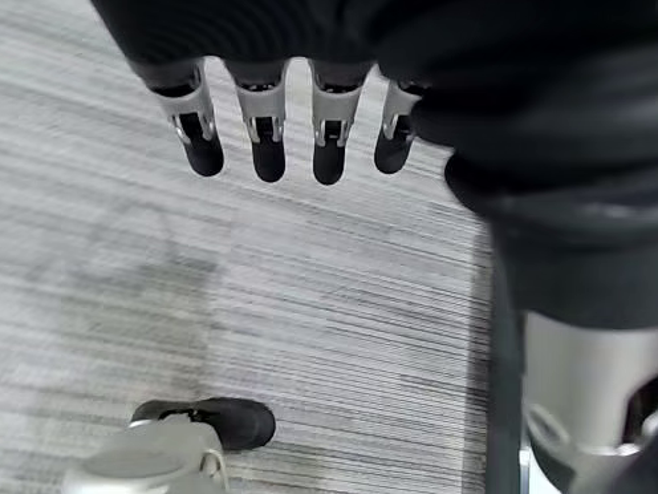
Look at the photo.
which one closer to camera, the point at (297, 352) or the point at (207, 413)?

The point at (207, 413).

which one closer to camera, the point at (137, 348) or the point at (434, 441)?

The point at (137, 348).

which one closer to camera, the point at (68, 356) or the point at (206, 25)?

The point at (206, 25).

